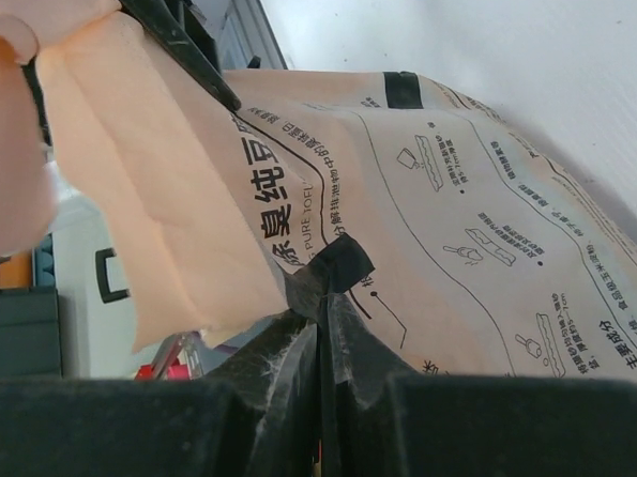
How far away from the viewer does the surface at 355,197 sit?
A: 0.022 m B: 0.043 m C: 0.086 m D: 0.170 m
D
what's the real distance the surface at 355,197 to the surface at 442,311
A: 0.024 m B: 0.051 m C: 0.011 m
B
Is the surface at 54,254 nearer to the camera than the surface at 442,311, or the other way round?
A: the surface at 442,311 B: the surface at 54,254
A
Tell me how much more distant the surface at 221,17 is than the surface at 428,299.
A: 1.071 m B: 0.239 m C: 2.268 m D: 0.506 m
D
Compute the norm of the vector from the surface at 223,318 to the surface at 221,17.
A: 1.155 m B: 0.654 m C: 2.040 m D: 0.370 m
B
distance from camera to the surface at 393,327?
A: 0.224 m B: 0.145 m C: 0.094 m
B
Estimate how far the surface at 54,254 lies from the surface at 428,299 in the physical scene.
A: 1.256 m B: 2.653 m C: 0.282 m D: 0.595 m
B
